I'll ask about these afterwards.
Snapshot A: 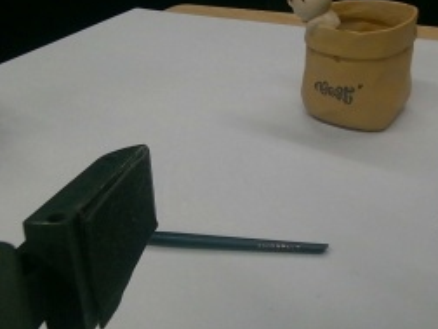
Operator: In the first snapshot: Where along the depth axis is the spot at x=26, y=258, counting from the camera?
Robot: 71 millimeters
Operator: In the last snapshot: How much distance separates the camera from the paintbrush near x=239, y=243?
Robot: 211 millimeters
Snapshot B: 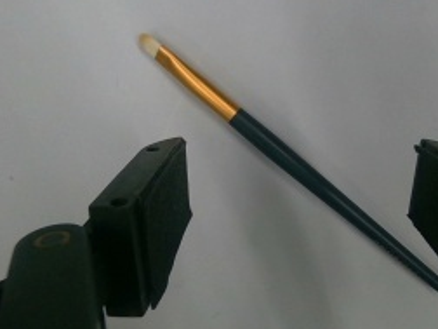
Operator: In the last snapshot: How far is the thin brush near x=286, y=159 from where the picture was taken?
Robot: 137 millimeters
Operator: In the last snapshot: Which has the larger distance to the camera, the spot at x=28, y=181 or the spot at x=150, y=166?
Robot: The spot at x=28, y=181
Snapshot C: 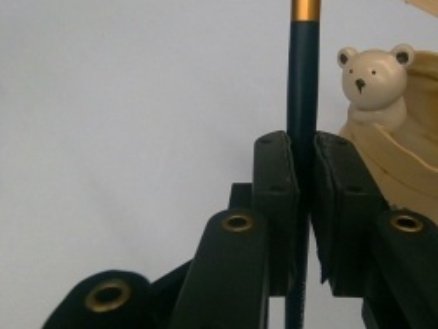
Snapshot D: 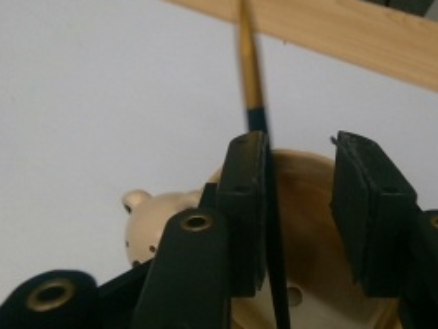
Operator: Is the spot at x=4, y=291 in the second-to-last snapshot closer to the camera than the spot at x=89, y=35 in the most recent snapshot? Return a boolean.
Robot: True
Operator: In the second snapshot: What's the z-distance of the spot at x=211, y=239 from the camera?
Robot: 150 millimeters
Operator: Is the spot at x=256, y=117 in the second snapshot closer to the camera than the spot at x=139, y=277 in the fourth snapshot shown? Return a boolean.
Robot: False
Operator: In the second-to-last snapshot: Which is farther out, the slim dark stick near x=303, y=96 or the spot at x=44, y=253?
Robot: The spot at x=44, y=253
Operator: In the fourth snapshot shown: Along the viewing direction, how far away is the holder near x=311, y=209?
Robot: 145 millimeters
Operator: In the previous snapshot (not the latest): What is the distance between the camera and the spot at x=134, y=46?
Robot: 324 millimeters
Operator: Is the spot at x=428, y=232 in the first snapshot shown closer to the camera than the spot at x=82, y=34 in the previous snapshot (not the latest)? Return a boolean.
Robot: True
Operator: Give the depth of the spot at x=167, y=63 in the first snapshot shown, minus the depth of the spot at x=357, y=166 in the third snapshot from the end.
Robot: 316 millimeters
